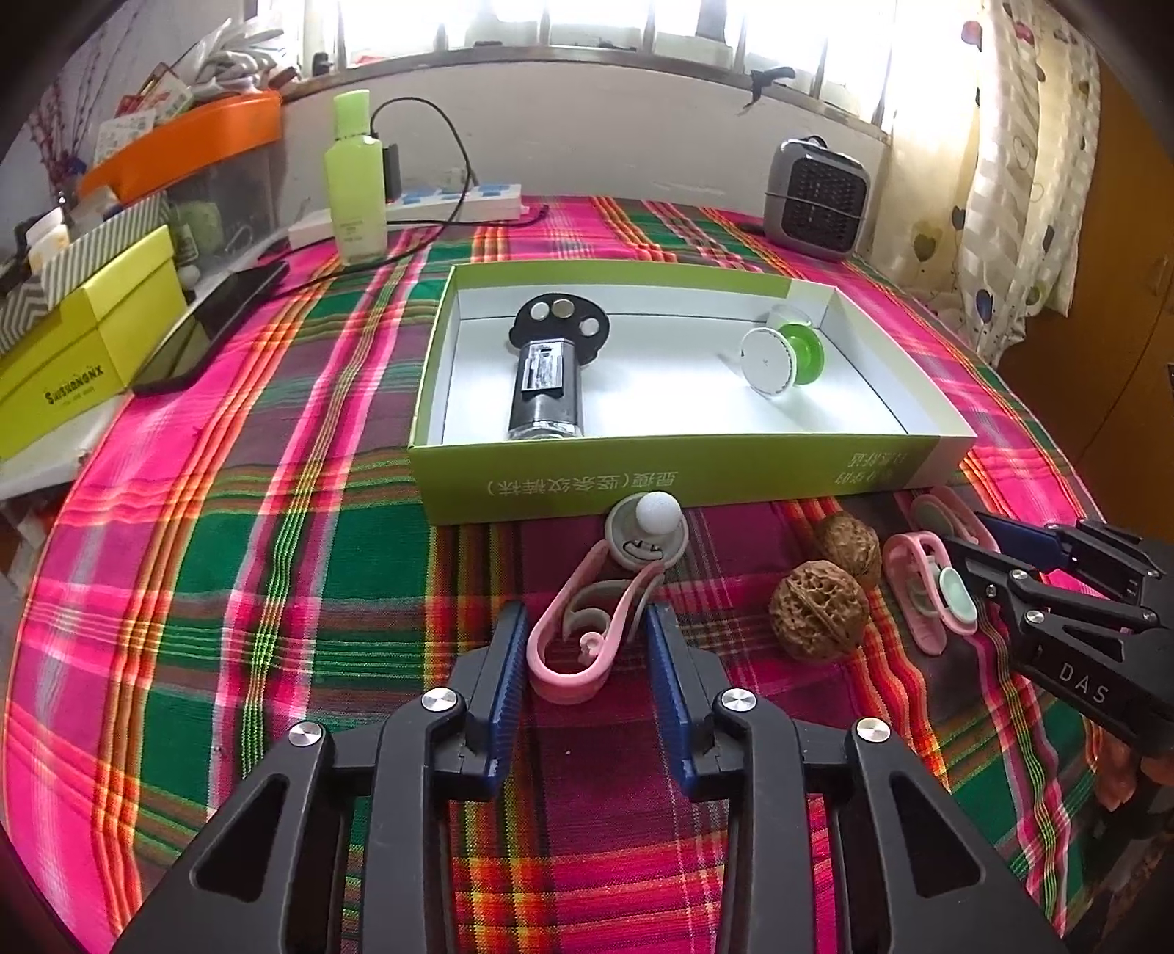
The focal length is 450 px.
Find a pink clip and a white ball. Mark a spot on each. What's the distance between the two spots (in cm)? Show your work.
Pink clip: at (919, 568), depth ≈ 13.2 cm
White ball: at (658, 511), depth ≈ 12.8 cm
Offset in the image plane ≈ 10.4 cm
Depth offset = 13.2 − 12.8 = 0.4 cm
Straight-line distance = √(offset in the image plane² + depth offset²) = √(10.4² + 0.4²) = 10.4 cm
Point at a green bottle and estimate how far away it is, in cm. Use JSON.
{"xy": [356, 200], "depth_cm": 26.5}
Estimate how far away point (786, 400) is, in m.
0.21
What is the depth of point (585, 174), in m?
0.51
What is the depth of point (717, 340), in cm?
23.9
